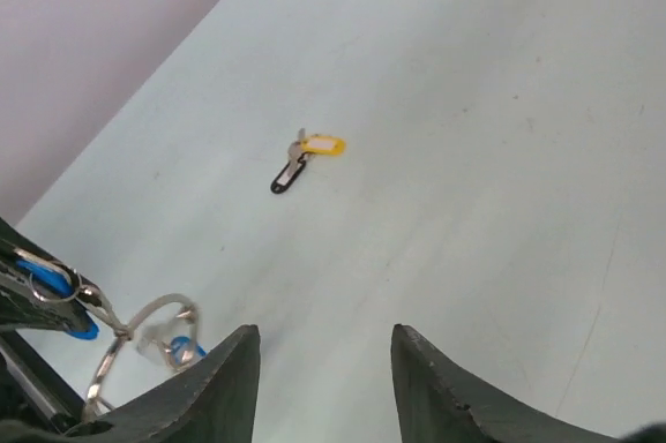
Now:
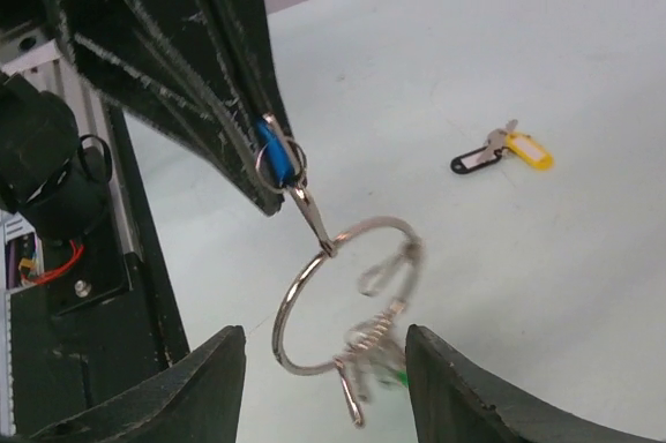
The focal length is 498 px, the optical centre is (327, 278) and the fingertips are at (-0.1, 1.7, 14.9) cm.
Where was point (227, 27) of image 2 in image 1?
out of view
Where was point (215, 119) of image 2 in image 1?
out of view
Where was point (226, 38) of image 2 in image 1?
out of view
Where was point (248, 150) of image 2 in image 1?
[20, 284]
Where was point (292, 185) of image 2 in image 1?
[75, 290]
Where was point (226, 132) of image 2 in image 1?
out of view
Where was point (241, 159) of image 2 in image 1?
[24, 296]
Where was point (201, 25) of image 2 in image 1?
out of view
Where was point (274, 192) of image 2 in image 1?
[66, 302]
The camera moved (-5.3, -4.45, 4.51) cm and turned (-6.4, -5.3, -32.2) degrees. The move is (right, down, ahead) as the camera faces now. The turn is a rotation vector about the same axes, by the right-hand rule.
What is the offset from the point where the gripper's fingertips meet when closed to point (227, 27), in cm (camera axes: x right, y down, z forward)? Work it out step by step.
In image 1: out of view, so can't triangulate
Depth by eye ~ 13.0 cm
Right of the camera = (x - centre x) * depth / focal length = (227 - 327) * 13.0 / 498 = -2.6 cm
Down from the camera = (y - centre y) * depth / focal length = (27 - 278) * 13.0 / 498 = -6.6 cm
From the fingertips = (right, down, depth) - fingertips = (-2.6, -6.6, 13.0) - (-0.1, 1.7, 14.9) = (-2.5, -8.3, -1.9) cm
Would the fingertips close on that exact spot? no
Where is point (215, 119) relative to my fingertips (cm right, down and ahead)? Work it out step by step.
In image 1: out of view, so can't triangulate
Depth by eye ~ 15.3 cm
Right of the camera = (x - centre x) * depth / focal length = (215 - 327) * 15.3 / 498 = -3.4 cm
Down from the camera = (y - centre y) * depth / focal length = (119 - 278) * 15.3 / 498 = -4.9 cm
From the fingertips = (right, down, depth) - fingertips = (-3.4, -4.9, 15.3) - (-0.1, 1.7, 14.9) = (-3.3, -6.6, 0.4) cm
Would the fingertips close on that exact spot? no
